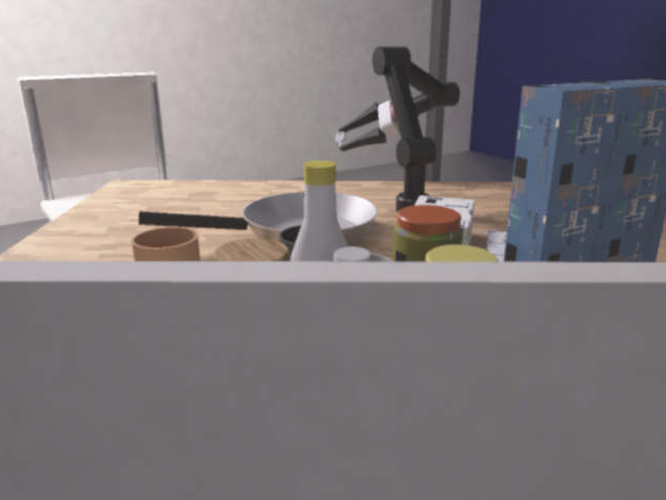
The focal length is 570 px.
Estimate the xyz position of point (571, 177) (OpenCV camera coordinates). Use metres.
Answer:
(0.253, -0.077, 0.596)

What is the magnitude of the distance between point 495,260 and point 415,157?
1.643ft

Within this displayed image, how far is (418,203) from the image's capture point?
0.99 metres

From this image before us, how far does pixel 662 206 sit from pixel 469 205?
33.9 centimetres

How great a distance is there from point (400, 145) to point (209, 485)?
919 mm

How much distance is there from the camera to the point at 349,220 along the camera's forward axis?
1.10m

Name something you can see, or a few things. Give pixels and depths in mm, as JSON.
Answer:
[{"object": "box", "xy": [594, 170], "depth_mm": 609}]

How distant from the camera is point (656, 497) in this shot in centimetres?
25.7

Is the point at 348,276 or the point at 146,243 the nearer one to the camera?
the point at 348,276

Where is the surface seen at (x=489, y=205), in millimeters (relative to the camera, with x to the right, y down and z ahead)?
(330, -93, 1195)

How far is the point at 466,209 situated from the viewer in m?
0.96

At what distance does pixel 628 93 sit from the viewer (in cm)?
59.3

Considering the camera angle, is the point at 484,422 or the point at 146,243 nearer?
the point at 484,422

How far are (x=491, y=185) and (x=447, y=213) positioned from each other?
67.4 cm

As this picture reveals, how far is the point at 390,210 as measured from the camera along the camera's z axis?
1.16 m

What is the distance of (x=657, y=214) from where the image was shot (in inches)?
27.04

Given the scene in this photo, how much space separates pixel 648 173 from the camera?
0.65m
